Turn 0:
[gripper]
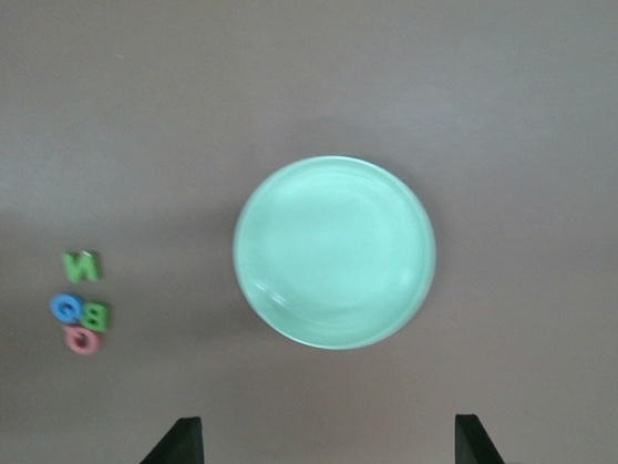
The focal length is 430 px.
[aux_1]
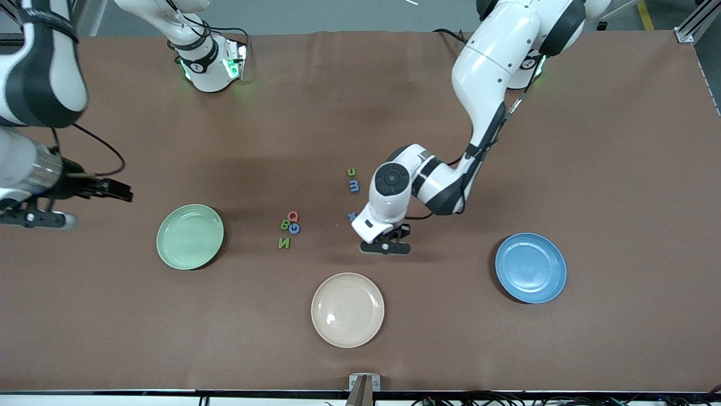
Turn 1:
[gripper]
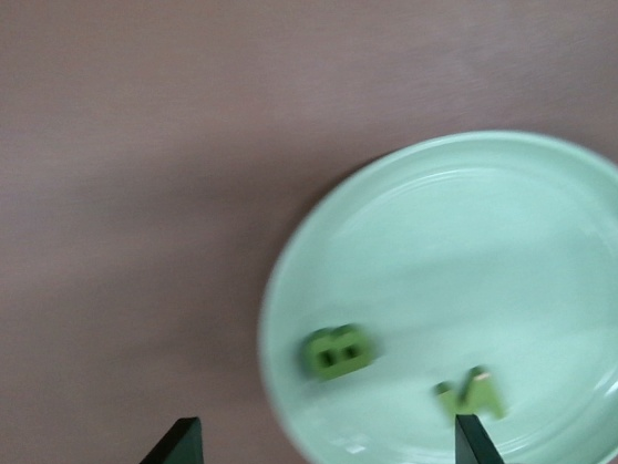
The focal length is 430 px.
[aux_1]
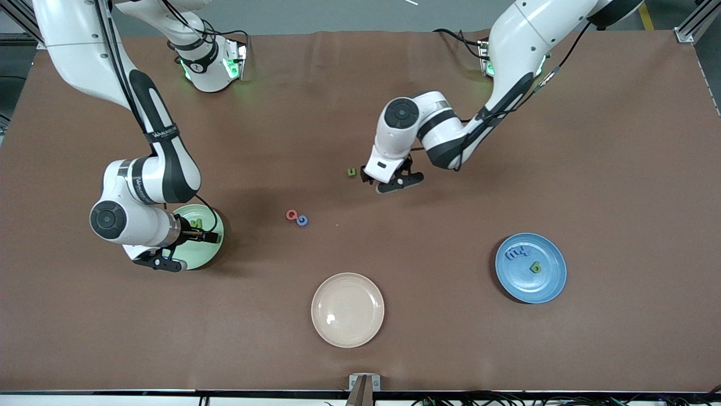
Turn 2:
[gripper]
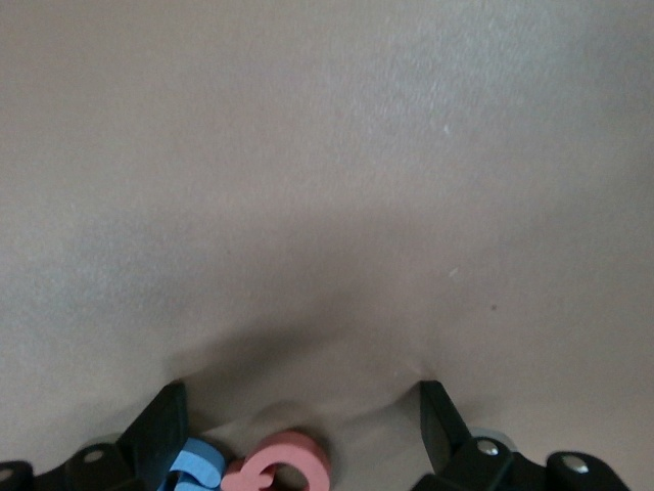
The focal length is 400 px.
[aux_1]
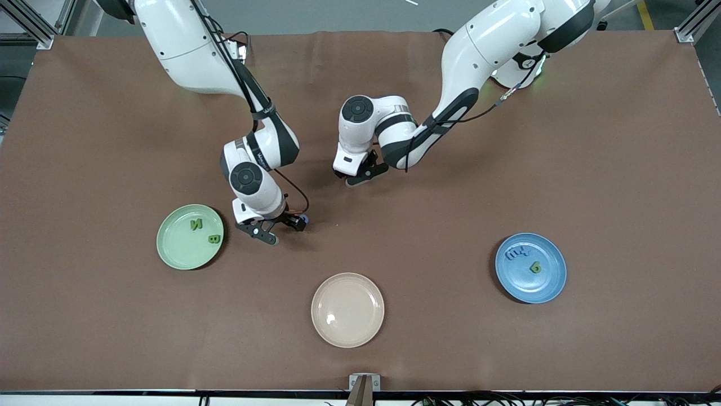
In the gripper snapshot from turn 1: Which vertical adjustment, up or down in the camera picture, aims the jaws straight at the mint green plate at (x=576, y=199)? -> up
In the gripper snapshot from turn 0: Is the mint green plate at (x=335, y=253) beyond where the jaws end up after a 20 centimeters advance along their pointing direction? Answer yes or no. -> yes
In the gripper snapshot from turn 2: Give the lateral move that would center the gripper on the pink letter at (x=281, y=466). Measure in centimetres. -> left: 0.7 centimeters
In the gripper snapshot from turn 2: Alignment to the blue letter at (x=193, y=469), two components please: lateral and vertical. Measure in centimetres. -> left: 3.8 centimeters and down: 1.7 centimeters
